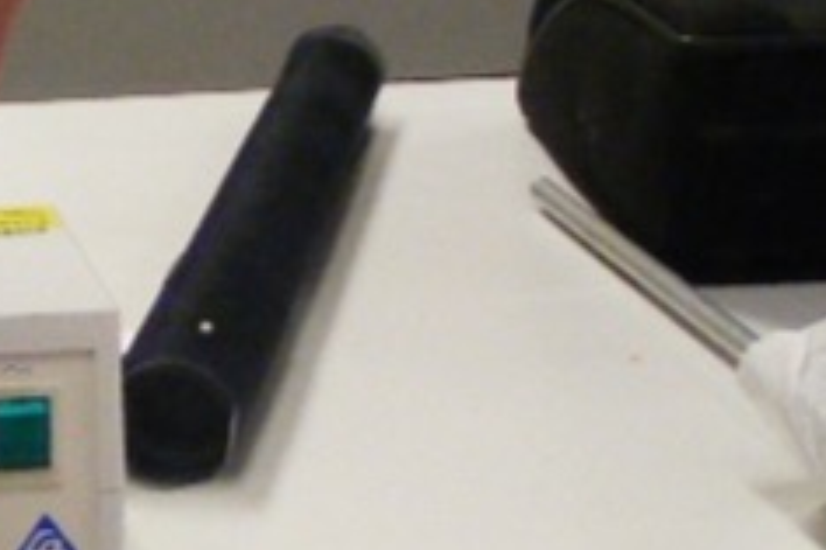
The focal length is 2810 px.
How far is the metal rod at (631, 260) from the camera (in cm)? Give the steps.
Opposite edges: (530, 188), (748, 353)
Actual size ≈ 14.2 cm
Size in pixels = √((748 − 530)² + (353 − 188)²) = 273 px
Depth = focal length × actual size ÷ size in pixels = 2810 × 14.2 ÷ 273 = 146.2 cm
